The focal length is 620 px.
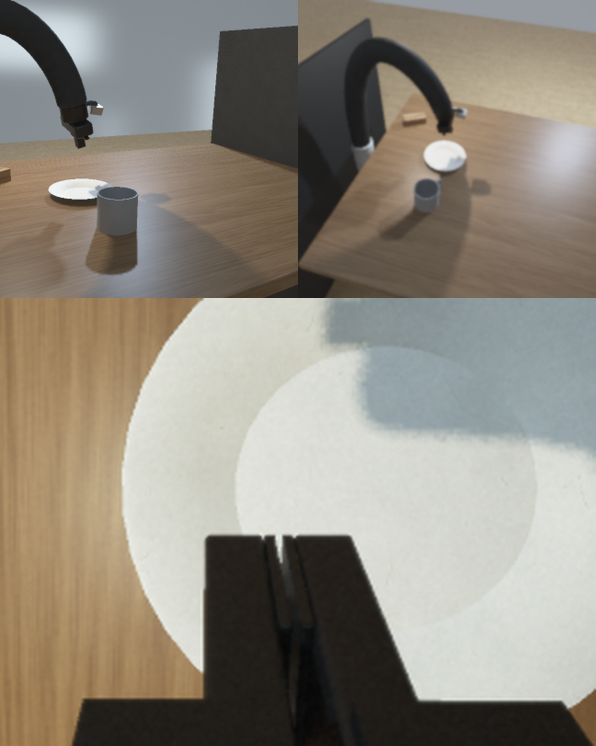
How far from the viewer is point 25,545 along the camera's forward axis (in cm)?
23.4

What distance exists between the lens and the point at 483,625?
0.23 metres

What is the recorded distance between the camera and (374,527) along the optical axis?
22.3cm

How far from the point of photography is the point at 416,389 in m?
0.21

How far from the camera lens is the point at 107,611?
239 millimetres

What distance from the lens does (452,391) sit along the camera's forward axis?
21.1 cm

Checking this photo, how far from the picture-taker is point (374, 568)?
22.7cm

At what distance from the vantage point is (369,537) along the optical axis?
22.4 centimetres
